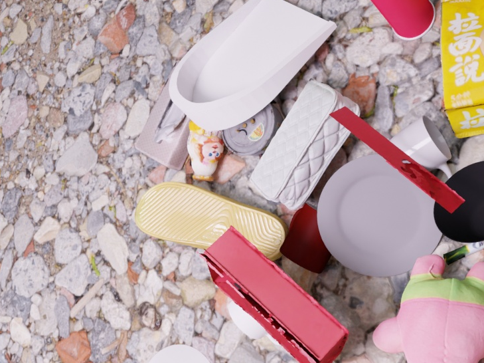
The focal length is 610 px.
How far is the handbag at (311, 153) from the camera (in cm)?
93.4
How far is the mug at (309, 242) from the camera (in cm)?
92.6
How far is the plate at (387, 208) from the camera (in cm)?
86.0
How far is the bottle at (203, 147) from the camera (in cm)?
104.2
